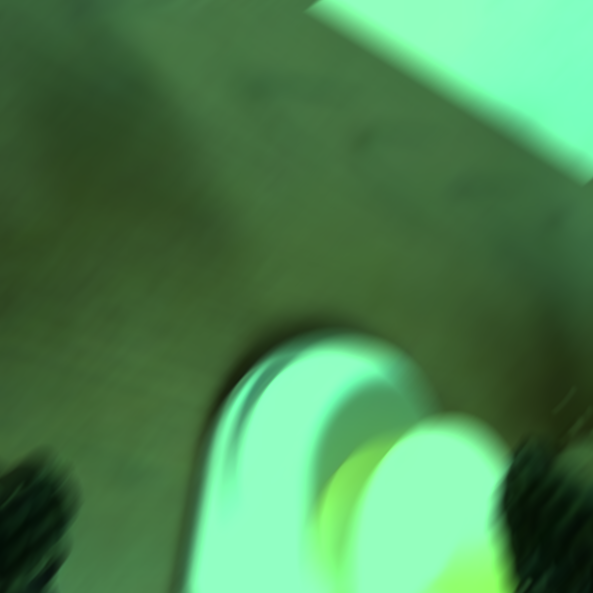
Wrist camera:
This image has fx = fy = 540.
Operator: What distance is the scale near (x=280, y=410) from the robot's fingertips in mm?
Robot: about 178 mm
